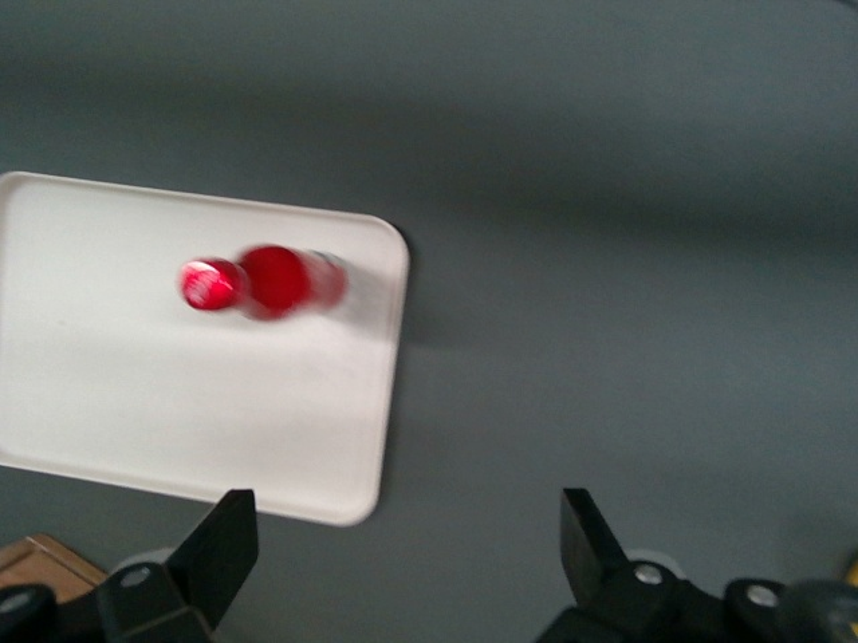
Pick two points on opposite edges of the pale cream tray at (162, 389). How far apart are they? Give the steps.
Physical size ~ 27.0 cm
Opposite edges: (168, 495), (208, 197)
Size in the image = sqrt((208 - 168)**2 + (495 - 197)**2) = 301 px
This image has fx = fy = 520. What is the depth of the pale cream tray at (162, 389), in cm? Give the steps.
Depth = focal length * physical size / size in the image = 520 * 27.0 / 301 = 46.6 cm
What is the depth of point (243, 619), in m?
0.469
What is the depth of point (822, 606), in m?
0.122
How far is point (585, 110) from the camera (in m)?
0.425
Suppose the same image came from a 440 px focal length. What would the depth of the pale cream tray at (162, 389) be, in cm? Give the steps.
Depth = focal length * physical size / size in the image = 440 * 27.0 / 301 = 39.5 cm
